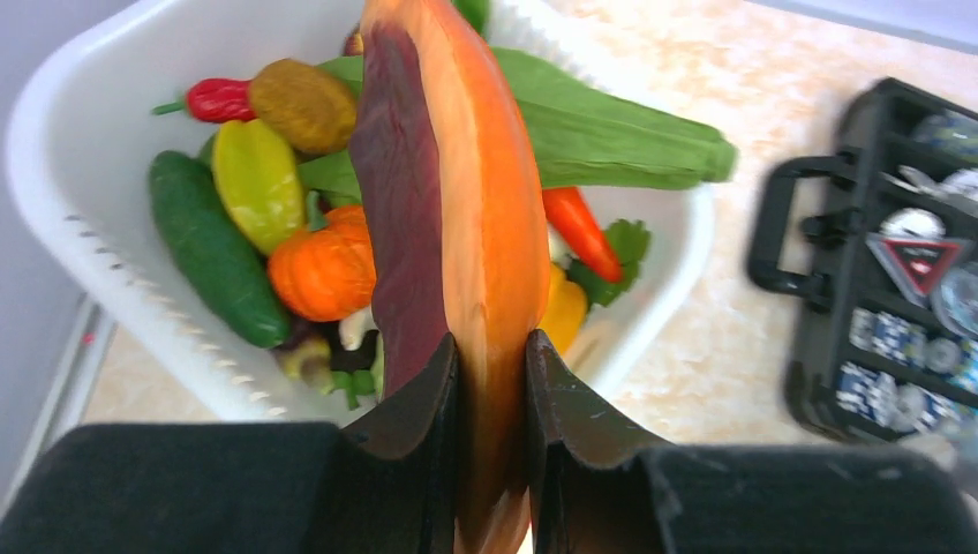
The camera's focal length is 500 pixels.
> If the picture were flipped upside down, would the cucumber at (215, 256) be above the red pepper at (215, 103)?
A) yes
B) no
A
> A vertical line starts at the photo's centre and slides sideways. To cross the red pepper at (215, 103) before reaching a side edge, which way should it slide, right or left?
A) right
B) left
B
